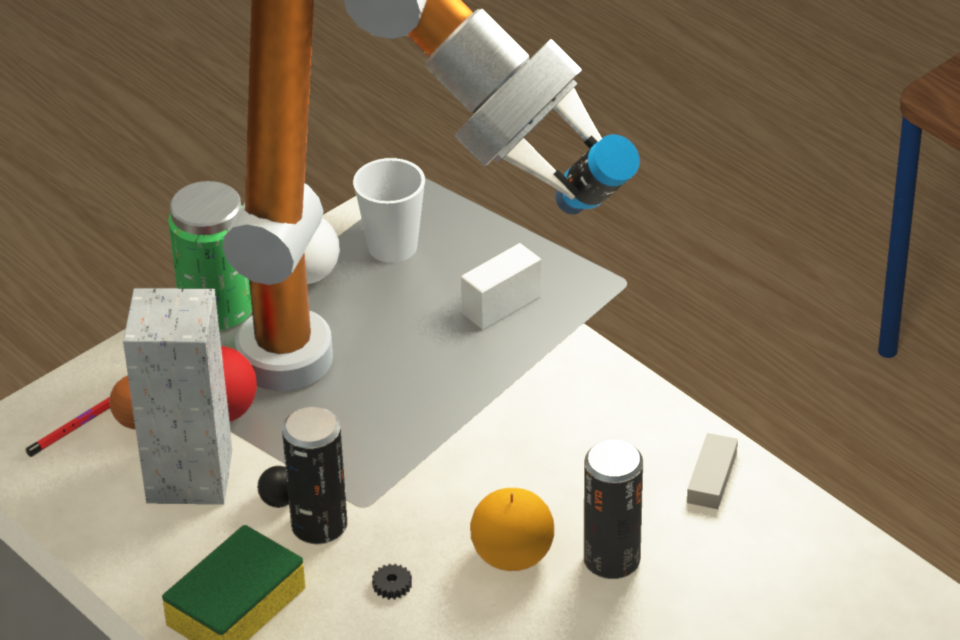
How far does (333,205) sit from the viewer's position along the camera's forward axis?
423.0 cm

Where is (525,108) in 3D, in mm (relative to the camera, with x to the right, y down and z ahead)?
(40, -187, 2416)

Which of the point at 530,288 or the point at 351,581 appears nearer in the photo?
the point at 351,581

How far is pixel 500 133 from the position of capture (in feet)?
7.871

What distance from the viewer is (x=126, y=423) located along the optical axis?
2640 mm

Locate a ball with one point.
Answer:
(273, 487)

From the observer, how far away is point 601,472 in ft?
7.938

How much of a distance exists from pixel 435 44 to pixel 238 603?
0.528 m

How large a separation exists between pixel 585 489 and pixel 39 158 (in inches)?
82.06

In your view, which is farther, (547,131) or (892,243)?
(547,131)

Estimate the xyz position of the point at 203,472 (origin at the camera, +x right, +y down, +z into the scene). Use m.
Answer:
(-0.259, 0.143, 2.558)

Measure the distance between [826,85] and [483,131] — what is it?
6.962ft

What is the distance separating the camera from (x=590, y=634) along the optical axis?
245.6 cm

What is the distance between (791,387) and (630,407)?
1264 millimetres

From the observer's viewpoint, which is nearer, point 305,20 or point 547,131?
point 305,20

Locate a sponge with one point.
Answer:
(234, 588)

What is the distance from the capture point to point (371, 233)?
2821 millimetres

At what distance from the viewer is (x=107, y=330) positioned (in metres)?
4.023

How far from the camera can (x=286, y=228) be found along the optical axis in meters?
2.579
